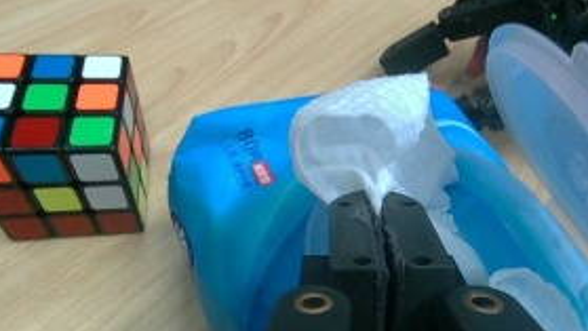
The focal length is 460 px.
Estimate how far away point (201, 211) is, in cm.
15.0
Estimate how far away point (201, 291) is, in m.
0.151
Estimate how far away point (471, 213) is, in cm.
15.5
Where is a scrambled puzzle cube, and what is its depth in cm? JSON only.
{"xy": [47, 144], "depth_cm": 16.1}
